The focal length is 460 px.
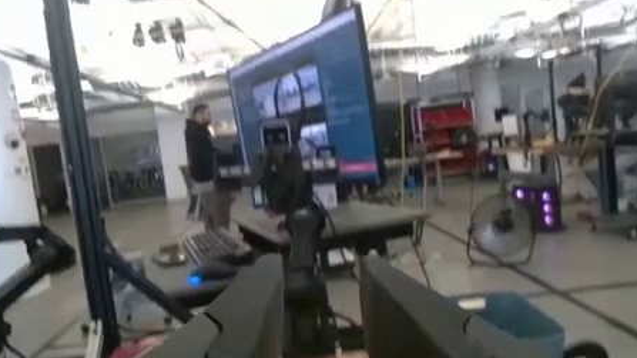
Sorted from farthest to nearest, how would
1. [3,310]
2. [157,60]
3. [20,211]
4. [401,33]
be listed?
[401,33] > [157,60] > [20,211] > [3,310]

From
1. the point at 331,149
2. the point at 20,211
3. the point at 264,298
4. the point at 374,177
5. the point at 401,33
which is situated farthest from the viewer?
the point at 401,33

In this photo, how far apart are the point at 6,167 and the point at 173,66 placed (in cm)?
179.8

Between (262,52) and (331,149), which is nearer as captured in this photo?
(331,149)

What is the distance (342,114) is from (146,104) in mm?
3852

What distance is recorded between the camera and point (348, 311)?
3.291 ft

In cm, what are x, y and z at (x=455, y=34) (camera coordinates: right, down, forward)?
(142.2, -150.9, 508.2)

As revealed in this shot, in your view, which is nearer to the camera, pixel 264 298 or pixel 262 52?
pixel 264 298

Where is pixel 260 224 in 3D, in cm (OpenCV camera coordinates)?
(-17.8, 13.8, 139.3)

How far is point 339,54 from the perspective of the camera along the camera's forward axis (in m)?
1.14

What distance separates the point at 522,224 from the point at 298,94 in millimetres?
3973

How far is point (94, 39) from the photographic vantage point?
13.655ft

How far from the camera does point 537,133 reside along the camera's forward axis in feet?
17.68

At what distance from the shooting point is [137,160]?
457.5 cm

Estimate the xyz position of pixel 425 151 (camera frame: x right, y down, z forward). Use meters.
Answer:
(1.185, -0.300, 5.376)

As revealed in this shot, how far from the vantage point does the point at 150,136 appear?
15.014 feet

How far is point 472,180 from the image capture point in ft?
17.96

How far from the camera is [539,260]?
4245 millimetres

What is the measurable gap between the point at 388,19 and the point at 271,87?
12.540 ft

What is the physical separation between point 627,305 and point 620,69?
9.101 ft

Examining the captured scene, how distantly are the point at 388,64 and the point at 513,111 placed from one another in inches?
59.65

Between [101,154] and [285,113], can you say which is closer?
[285,113]

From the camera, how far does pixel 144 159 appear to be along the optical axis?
4584mm
